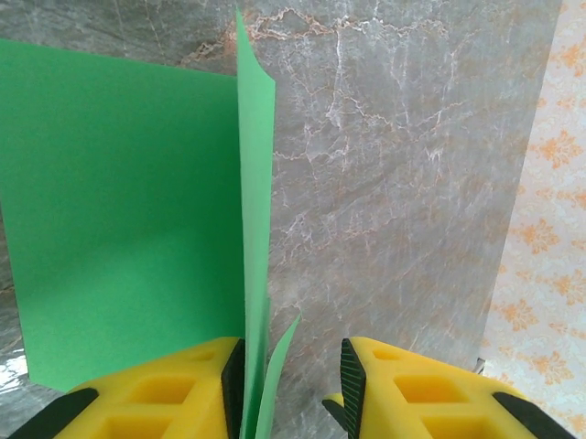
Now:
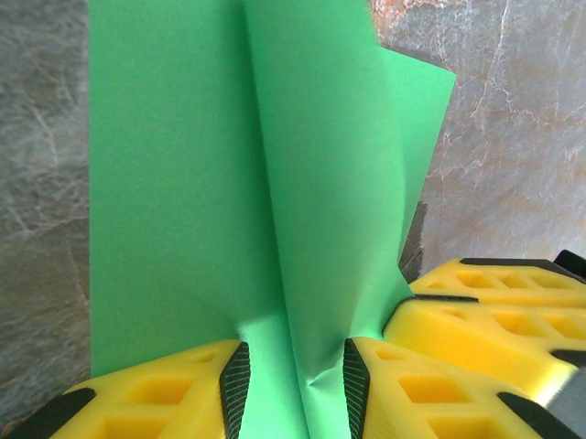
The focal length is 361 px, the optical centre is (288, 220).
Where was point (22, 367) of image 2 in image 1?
out of view
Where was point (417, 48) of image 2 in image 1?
[268, 65]
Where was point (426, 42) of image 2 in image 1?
[275, 61]
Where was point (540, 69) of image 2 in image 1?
[382, 86]
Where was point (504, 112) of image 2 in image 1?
[356, 115]
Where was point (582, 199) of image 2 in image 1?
[458, 194]
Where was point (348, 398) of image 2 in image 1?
moved
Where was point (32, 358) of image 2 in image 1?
out of view
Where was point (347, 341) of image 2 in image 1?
on the gripper
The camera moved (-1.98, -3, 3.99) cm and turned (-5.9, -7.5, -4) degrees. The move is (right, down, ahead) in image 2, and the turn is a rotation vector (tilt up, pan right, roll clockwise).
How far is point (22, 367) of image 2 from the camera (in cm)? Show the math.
Same point in image 1: out of view, so can't triangulate
Estimated depth ~ 6.1 cm
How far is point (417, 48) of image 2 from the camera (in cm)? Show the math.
Same point in image 1: (268, 65)
Lens distortion: small
Corrected for the turn = (268, 65) rotated by (5.9, 7.5, 4) degrees = (328, 19)
Disparity in x = 328 - 417 = -89 px
Pixels from centre = 328 - 288 = 40 px
Depth = (focal length * move right - pixels from centre * move ahead) / disparity = (361 * (-1.98) - 40 * 3.99) / (-89) = (-714.78 - 159.6) / (-89) = -874.38 / (-89) = 9.8 cm
